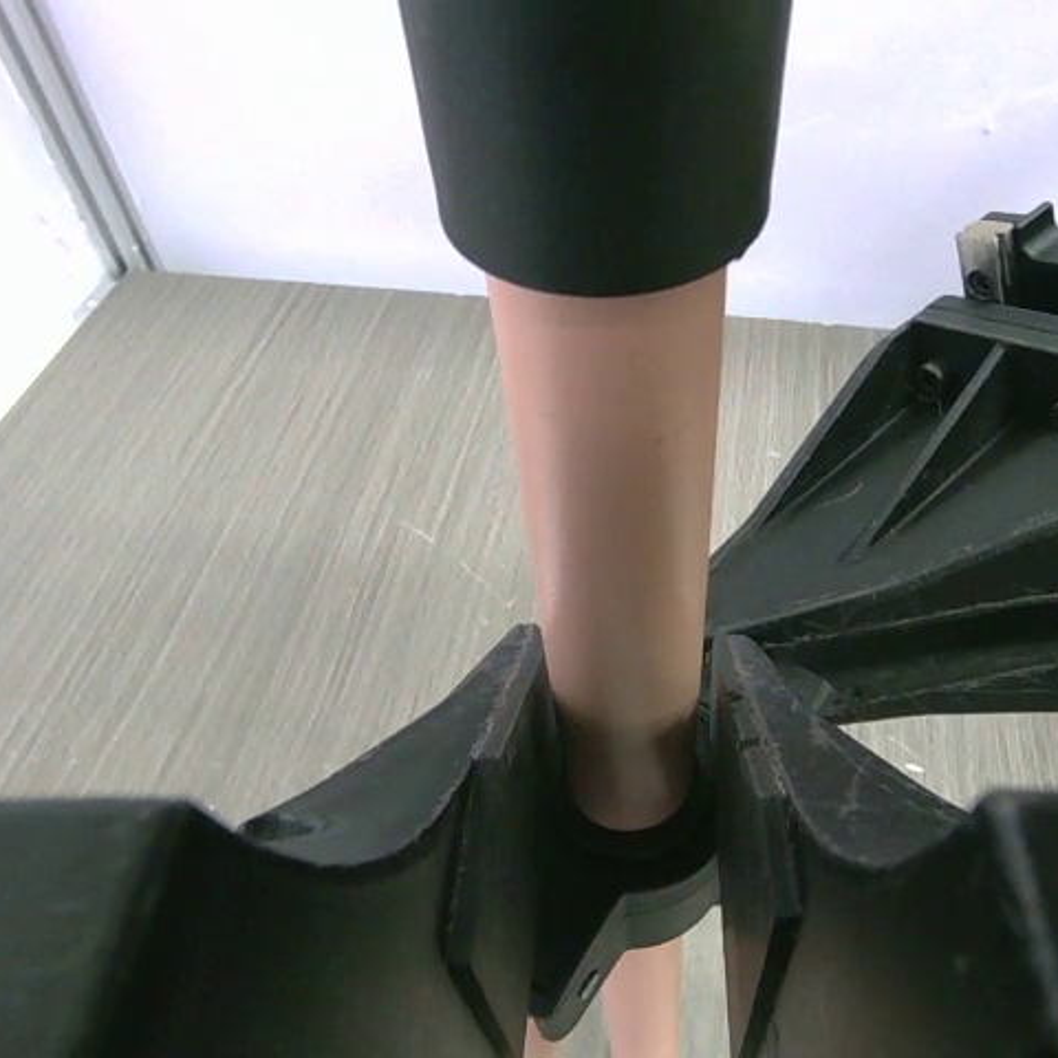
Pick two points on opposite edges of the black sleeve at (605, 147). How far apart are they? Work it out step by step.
Actual size ~ 2.6 cm
Edges: (428, 147), (772, 147)
Apparent size = 772 - 428 = 344 px
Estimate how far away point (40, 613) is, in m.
0.536
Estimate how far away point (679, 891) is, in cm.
13.3
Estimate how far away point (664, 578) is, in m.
0.101
